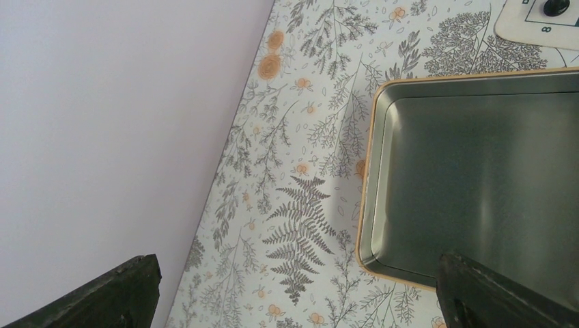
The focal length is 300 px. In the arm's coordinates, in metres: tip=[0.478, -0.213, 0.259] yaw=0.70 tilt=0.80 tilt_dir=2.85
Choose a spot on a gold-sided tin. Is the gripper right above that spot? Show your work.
Gold-sided tin: pixel (478, 171)
Spot straight below the gripper: (417, 238)
Offset right in the picture ≈ 0.060 m
Offset up in the picture ≈ 0.062 m
Picture right, in the arm's axes = (cos(yaw), sin(yaw)) = (cos(0.70), sin(0.70)) = (0.765, 0.644)
Picture up, in the arm's axes = (-sin(yaw), cos(yaw)) = (-0.644, 0.765)
Move = offset right × picture right + offset up × picture up = 0.060 × (0.765, 0.644) + 0.062 × (-0.644, 0.765) = (0.006, 0.086) m
Target = tip + move = (0.478, -0.213) + (0.006, 0.086) = (0.484, -0.127) m
Distance to move = √(0.006² + 0.086²) = 0.086 m
Lined up (within 0.02 m)? 0.086 ≥ 0.02, so no
